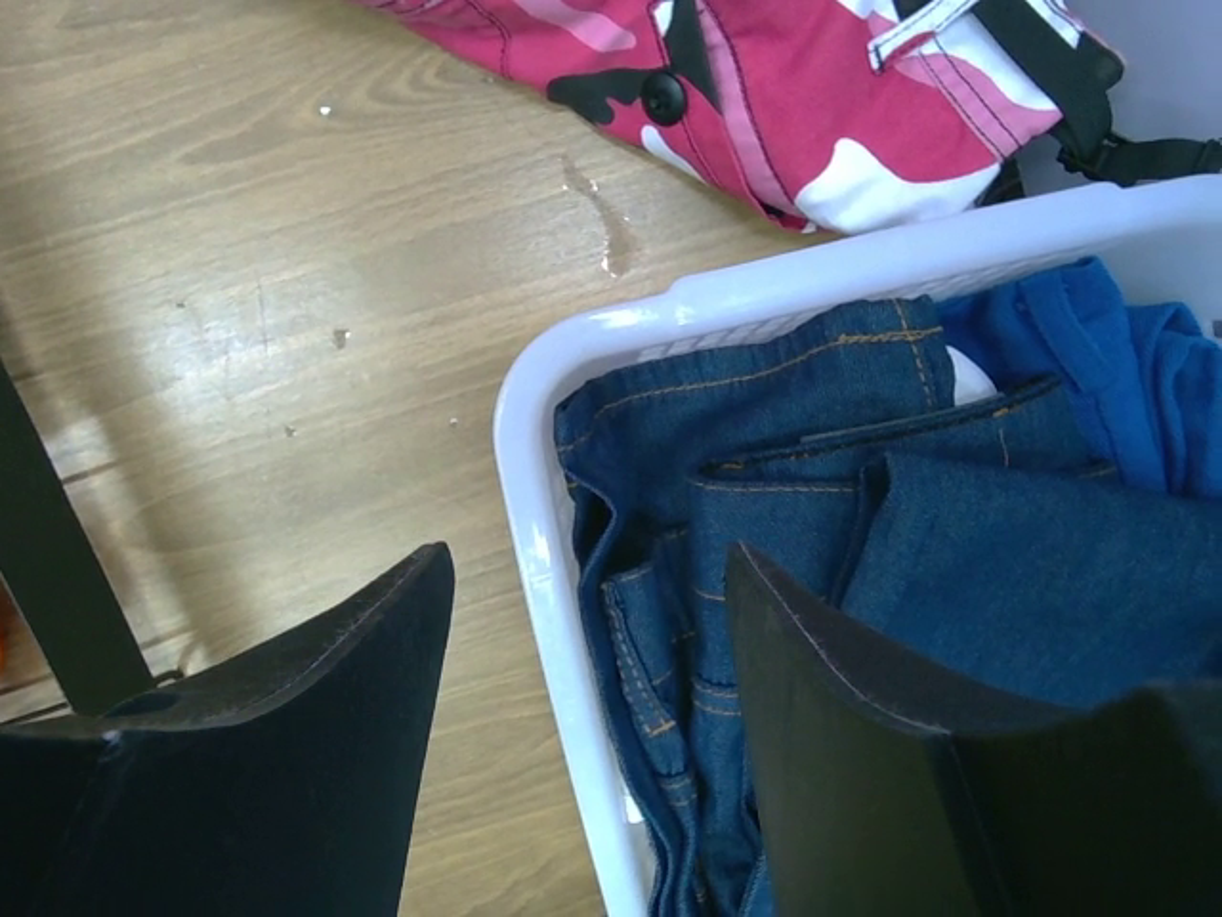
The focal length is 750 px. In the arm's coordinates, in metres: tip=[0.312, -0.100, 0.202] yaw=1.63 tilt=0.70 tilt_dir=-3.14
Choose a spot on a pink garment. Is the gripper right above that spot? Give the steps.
Pink garment: at (846, 119)
Where the gripper would land: (582, 474)
Error right in the picture: about 0.095 m
Error up in the picture: about 0.118 m
Picture right, in the arm's axes = (cos(yaw), sin(yaw)) = (cos(1.63), sin(1.63)) = (-0.059, 0.998)
Picture up, in the arm's axes = (-sin(yaw), cos(yaw)) = (-0.998, -0.059)
Move = error right * picture right + error up * picture up = 0.095 * (-0.059, 0.998) + 0.118 * (-0.998, -0.059) = (-0.123, 0.088) m
New position = tip + move = (0.312, -0.100) + (-0.123, 0.088) = (0.189, -0.012) m
Length of the move = sqrt((-0.123)^2 + 0.088^2) = 0.151 m
Lined up (within 0.02 m)? 0.151 >= 0.02, so no
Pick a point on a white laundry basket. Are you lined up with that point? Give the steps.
White laundry basket: at (1156, 234)
Where the gripper would land: (582, 474)
Error right in the picture: about 0.185 m
Error up in the picture: about 0.075 m
Picture right, in the arm's axes = (cos(yaw), sin(yaw)) = (cos(1.63), sin(1.63)) = (-0.059, 0.998)
Picture up, in the arm's axes = (-sin(yaw), cos(yaw)) = (-0.998, -0.059)
Move = error right * picture right + error up * picture up = 0.185 * (-0.059, 0.998) + 0.075 * (-0.998, -0.059) = (-0.086, 0.180) m
New position = tip + move = (0.312, -0.100) + (-0.086, 0.180) = (0.226, 0.080) m
Length of the move = sqrt((-0.086)^2 + 0.180^2) = 0.199 m
Lined up (within 0.02 m)? 0.199 >= 0.02, so no
